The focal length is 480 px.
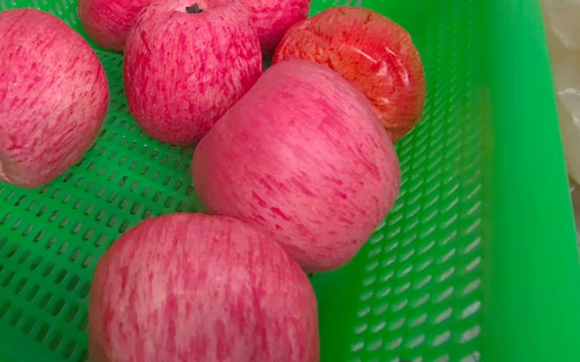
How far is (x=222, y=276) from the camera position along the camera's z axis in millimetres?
132

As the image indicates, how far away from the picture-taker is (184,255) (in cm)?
13.3

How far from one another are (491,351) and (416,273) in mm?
44

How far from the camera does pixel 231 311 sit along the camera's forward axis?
129mm

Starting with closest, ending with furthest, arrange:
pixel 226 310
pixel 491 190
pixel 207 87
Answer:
pixel 226 310, pixel 491 190, pixel 207 87

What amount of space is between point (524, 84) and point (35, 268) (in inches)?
7.79

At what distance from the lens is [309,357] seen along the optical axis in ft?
0.464

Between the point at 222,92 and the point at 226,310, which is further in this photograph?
the point at 222,92

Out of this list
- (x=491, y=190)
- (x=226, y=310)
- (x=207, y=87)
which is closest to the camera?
(x=226, y=310)

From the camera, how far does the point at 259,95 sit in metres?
0.181

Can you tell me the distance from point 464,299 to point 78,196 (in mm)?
164

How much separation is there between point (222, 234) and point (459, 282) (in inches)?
2.65

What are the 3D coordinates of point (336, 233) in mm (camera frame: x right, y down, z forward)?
(13, 16, 177)

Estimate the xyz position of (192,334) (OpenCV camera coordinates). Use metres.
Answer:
(-0.026, 0.036, 0.125)

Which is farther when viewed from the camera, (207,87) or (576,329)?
(207,87)

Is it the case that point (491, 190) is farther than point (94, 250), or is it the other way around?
point (94, 250)

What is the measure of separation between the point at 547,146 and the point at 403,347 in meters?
0.070

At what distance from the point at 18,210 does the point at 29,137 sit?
5.5 cm

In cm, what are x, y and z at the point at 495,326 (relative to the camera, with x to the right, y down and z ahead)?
(4.5, 3.1, 14.1)

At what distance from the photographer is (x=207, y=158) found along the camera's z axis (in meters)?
0.182

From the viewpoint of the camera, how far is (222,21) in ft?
0.674

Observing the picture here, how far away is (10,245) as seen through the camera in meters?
0.202

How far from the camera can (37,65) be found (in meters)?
0.172
